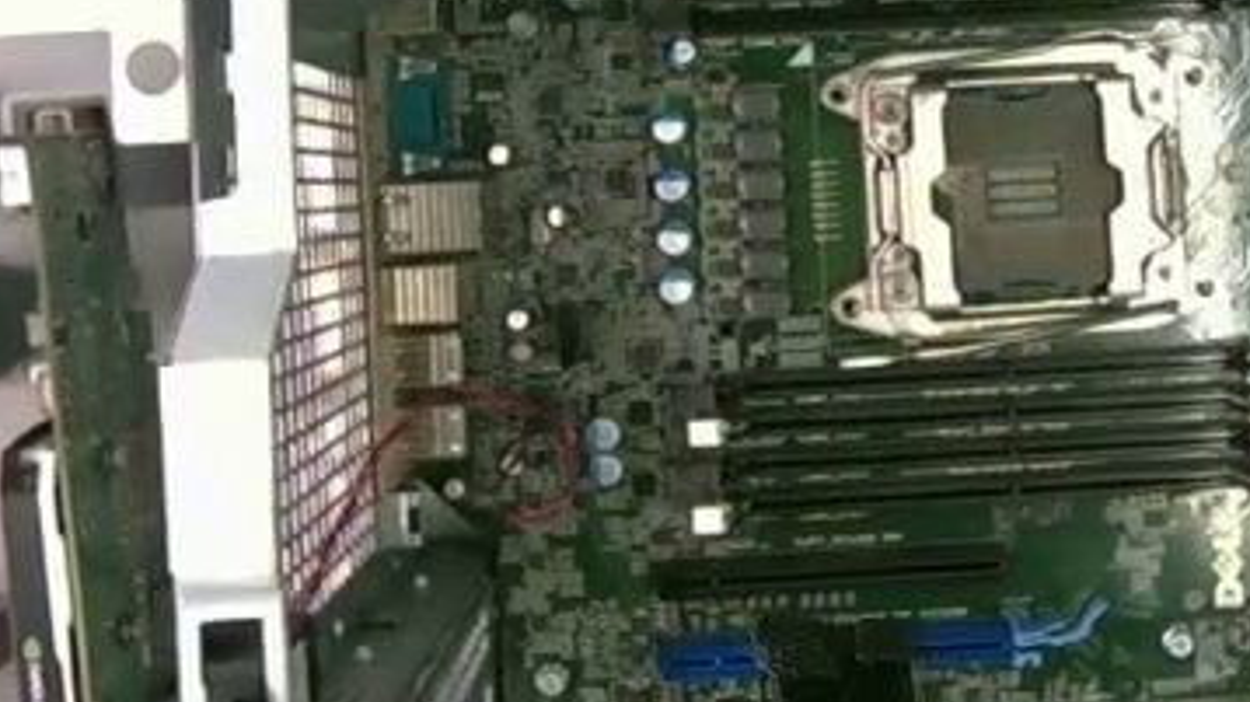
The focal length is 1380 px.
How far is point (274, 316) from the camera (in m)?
0.214
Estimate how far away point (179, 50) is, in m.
0.225
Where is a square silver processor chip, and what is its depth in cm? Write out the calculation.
Location: (1024, 169)
Edge pixels: (867, 201), (1177, 171)
Apparent span = √((1177 − 867)² + (201 − 171)²) = 311 px
Physical span ≈ 8.2 cm
Distance = focal length × physical span ÷ apparent span = 1380 × 8.2 ÷ 311 = 36.4 cm
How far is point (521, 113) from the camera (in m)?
0.360
